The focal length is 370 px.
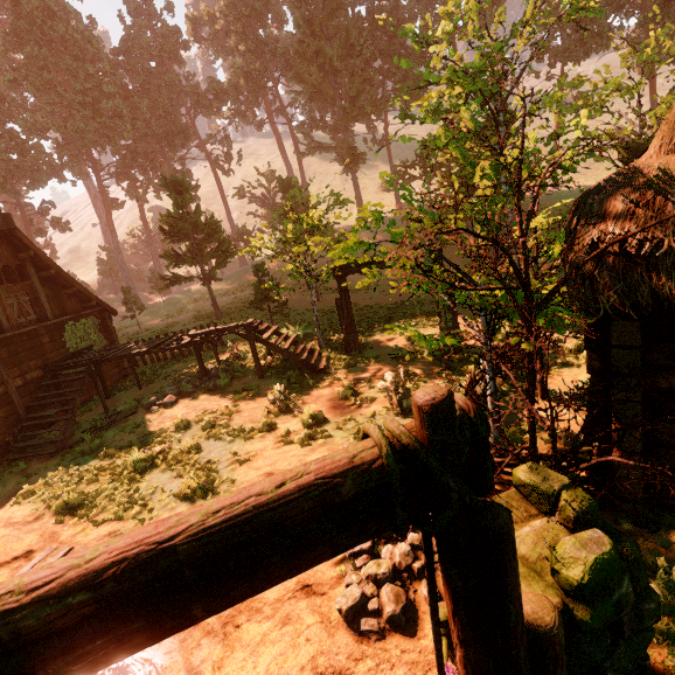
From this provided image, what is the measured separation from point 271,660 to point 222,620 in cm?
96

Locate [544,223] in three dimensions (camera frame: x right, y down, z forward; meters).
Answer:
(3.68, -2.02, 6.56)

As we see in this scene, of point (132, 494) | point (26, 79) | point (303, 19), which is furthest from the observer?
point (303, 19)

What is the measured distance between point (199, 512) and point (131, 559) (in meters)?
0.24

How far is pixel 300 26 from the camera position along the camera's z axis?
3728cm

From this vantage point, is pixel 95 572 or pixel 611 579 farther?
pixel 611 579

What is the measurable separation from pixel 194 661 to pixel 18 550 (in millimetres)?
5027

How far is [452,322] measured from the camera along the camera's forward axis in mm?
12468

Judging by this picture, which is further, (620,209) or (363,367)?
(363,367)

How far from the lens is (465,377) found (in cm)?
1063

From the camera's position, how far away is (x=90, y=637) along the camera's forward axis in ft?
4.21

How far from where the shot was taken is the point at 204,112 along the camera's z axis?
132ft

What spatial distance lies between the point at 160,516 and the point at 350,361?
793cm

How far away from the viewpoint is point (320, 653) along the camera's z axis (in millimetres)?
4323

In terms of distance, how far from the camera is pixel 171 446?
32.9 feet

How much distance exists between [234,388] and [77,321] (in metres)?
8.96

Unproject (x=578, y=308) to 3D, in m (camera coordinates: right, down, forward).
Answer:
(3.06, -0.36, 4.69)

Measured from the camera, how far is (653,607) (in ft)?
9.19

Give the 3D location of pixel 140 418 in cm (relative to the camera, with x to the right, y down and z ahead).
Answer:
(-622, 256, 1195)

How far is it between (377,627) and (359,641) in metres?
0.27

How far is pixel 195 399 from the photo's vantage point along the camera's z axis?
12340mm

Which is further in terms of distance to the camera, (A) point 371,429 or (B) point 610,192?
(B) point 610,192

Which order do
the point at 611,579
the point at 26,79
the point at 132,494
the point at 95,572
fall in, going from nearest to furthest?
the point at 95,572, the point at 611,579, the point at 132,494, the point at 26,79
